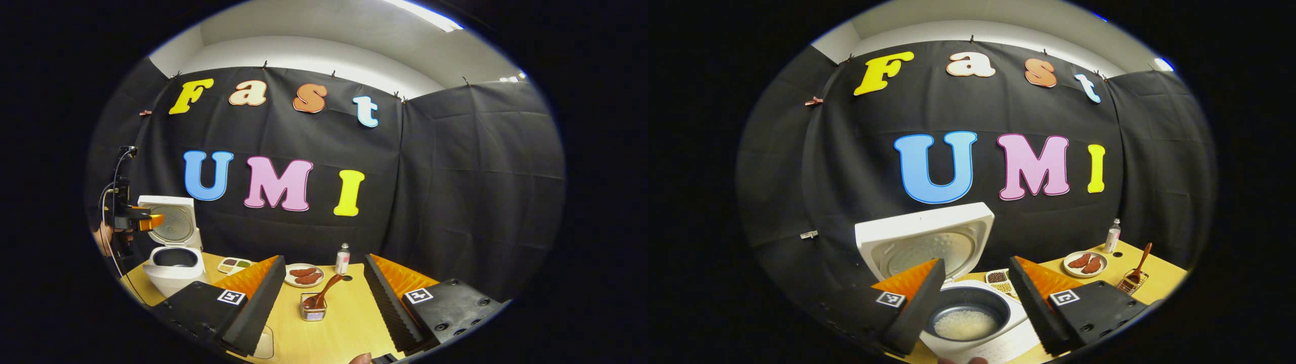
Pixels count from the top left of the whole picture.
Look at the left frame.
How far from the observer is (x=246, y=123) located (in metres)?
0.787

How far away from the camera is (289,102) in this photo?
0.869m

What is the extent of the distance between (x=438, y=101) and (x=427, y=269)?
1.335 meters

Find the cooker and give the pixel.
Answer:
[174,268]

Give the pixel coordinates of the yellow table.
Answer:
(344, 329)

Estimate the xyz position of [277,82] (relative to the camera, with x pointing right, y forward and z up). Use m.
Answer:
(-0.309, 0.825, 0.758)

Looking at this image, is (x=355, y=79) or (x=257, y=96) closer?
(x=257, y=96)

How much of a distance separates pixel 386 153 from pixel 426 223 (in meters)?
0.598

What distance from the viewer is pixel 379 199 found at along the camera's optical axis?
1013 mm

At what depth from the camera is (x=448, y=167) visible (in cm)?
74.8

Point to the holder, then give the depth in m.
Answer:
[313, 308], 0.343 m

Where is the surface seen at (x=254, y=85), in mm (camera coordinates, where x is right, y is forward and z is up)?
(-450, 772, 727)

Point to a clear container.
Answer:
[264,343]

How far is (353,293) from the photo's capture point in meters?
0.510

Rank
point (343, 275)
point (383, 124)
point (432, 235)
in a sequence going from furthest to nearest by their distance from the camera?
point (383, 124)
point (432, 235)
point (343, 275)

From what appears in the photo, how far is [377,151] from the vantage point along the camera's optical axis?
1.034 m

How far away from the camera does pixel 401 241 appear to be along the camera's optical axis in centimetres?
90.6

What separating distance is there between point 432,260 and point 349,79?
63.10 inches

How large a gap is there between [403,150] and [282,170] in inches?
34.35

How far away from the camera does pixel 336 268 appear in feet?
2.242

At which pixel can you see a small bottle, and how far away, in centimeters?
(342,259), 66.9 centimeters

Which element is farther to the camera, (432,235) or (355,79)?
(355,79)
